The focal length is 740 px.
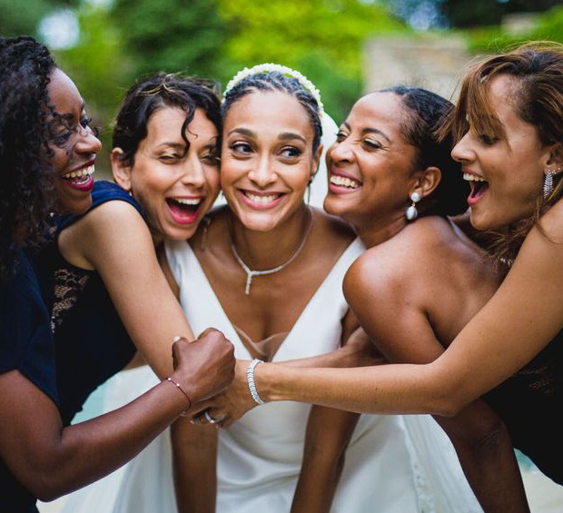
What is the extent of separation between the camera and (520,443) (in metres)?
3.04

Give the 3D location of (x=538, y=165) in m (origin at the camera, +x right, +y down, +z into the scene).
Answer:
(0.89, -0.32, 2.58)

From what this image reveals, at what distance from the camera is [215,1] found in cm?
1715

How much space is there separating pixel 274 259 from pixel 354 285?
0.74 metres

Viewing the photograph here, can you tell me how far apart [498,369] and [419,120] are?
1206 millimetres

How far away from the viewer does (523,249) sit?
247cm

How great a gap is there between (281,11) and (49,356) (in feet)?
48.9

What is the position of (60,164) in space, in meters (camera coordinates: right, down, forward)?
(-0.79, -0.33, 2.67)

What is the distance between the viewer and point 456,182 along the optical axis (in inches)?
133

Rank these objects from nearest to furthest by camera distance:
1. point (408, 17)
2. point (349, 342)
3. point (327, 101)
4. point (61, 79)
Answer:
point (61, 79)
point (349, 342)
point (327, 101)
point (408, 17)

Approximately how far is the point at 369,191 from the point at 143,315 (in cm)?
110

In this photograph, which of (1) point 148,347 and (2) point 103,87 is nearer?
(1) point 148,347

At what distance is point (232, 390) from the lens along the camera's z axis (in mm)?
2991

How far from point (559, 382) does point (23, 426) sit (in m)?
1.90

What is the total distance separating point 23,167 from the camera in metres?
2.19

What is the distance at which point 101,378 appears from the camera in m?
3.35

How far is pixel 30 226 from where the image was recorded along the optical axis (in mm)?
2244

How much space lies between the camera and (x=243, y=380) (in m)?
2.97

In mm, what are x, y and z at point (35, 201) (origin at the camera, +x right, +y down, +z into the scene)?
(-738, -167, 2243)

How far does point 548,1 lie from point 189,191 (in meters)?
21.6

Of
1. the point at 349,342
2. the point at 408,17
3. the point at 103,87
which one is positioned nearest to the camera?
the point at 349,342

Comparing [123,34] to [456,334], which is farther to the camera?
[123,34]

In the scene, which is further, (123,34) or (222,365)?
(123,34)
